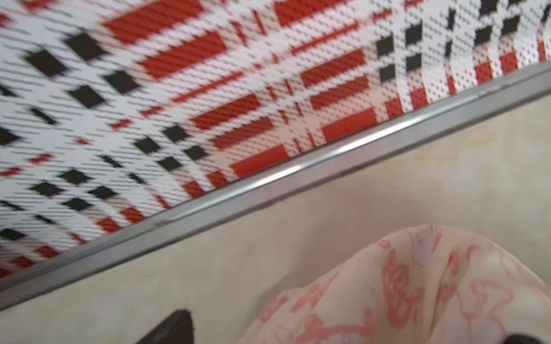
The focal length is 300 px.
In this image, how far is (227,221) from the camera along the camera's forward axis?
1.063 ft

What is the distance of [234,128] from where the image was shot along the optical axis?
33.7cm

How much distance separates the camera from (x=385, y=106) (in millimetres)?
333

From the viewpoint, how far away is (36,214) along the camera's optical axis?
38.7 cm

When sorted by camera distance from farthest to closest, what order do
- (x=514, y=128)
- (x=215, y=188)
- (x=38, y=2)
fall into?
(x=215, y=188), (x=514, y=128), (x=38, y=2)

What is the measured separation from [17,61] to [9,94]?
1.30 inches

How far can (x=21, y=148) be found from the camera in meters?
0.314

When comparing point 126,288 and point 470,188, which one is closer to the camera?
point 470,188

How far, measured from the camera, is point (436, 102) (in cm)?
31.7

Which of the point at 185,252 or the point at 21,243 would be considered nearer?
the point at 185,252

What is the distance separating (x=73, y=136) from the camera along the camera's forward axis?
12.34 inches

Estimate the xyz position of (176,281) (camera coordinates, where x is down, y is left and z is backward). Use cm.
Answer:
(9.5, 8.8, -31.0)

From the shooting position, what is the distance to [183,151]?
353 millimetres

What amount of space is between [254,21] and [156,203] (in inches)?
9.82

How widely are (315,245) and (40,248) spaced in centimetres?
35.2

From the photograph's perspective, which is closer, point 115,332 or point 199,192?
point 115,332

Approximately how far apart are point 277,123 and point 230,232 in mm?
120

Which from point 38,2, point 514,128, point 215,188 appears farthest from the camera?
point 215,188

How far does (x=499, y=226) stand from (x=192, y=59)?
28.5 cm

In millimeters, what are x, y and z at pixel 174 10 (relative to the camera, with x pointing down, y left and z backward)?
(-112, 71, -234)

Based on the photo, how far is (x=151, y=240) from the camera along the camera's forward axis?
354mm

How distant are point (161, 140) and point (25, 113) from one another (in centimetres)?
9.9

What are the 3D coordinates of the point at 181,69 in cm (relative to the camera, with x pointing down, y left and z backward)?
(-8.3, 7.7, -27.4)
